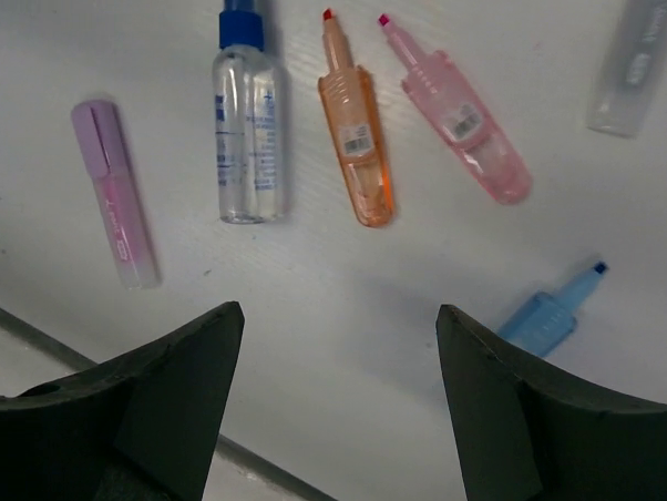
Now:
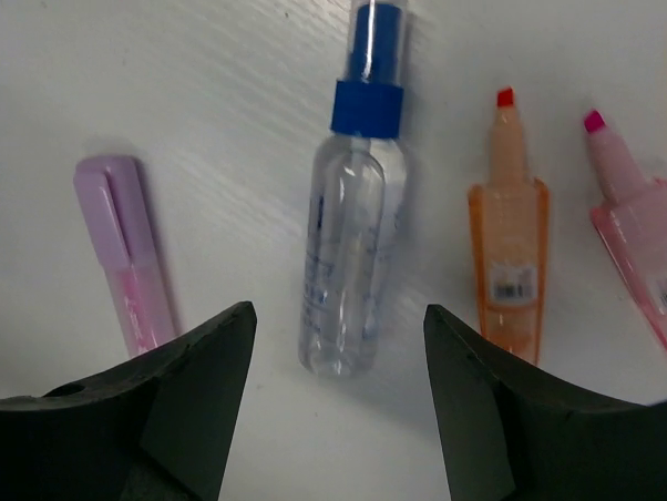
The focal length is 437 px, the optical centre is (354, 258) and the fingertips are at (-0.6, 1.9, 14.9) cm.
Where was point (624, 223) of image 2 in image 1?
[417, 82]
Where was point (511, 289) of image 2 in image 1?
[354, 143]
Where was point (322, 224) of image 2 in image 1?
[224, 116]
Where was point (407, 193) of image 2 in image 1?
[282, 93]
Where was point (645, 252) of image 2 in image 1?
[435, 99]
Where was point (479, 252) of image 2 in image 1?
[330, 122]
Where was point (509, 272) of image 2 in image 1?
[350, 130]
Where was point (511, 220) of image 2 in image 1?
[344, 94]
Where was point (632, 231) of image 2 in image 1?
[423, 87]
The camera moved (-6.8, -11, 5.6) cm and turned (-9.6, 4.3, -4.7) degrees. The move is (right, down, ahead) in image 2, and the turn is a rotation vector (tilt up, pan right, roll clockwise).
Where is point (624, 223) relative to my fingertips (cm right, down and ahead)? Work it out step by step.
In image 1: (417, 82)
Lens distortion: small
Corrected for the turn = (417, 82) rotated by (9.6, -4.3, 4.7) degrees = (406, -3)
Shift in y = -3 - 223 = -226 px
Pixels from centre = -3 - 258 = -261 px
Depth = (focal length * move down - pixels from centre * move ahead) / shift = (437 * (-11) - (-261) * 5.6) / (-226) = (-4807 - (-1461.6)) / (-226) = -3345.4 / (-226) = 14.8 cm
Right of the camera ~ 9.3 cm
Down from the camera ~ -1.2 cm
Offset = (right, down, depth) - fingertips = (9.3, -1.2, 14.8) - (-0.6, 1.9, 14.9) = (9.9, -3.1, -0.1) cm
Would closing now pinch that exact spot? no
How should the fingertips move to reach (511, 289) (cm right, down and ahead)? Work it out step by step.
In image 1: (354, 143)
Lens distortion: small
Corrected for the turn = (354, 143) rotated by (9.6, -4.3, 4.7) degrees = (333, 59)
Shift in y = 59 - 289 = -230 px
Pixels from centre = 59 - 258 = -199 px
Depth = (focal length * move down - pixels from centre * move ahead) / shift = (437 * (-11) - (-199) * 5.6) / (-230) = (-4807 - (-1114.4)) / (-230) = -3692.6 / (-230) = 16.1 cm
Right of the camera = (x - centre x) * depth / focal length = (511 - 354) * 16.1 / 437 = 5.8 cm
Down from the camera = (y - centre y) * depth / focal length = (289 - 258) * 16.1 / 437 = 1.1 cm
Offset = (right, down, depth) - fingertips = (5.8, 1.1, 16.1) - (-0.6, 1.9, 14.9) = (6.4, -0.8, 1.2) cm
Would closing now pinch that exact spot? no
